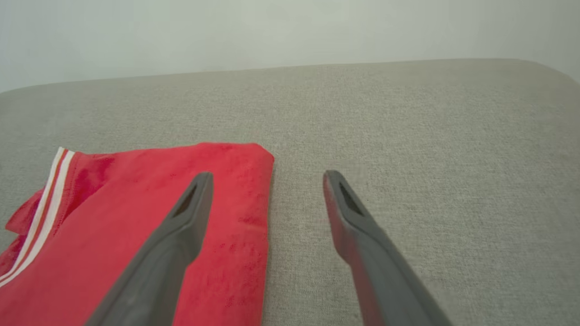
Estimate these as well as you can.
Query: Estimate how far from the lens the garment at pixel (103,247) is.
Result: 18.7 centimeters
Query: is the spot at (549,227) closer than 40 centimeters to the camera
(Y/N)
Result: Y
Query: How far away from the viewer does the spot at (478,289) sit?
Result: 17.2 centimeters
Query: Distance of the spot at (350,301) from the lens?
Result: 17.5 centimeters
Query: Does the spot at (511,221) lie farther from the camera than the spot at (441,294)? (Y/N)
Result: Y
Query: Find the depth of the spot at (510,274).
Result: 17.6 centimeters
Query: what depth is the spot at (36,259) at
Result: 18.7 centimeters
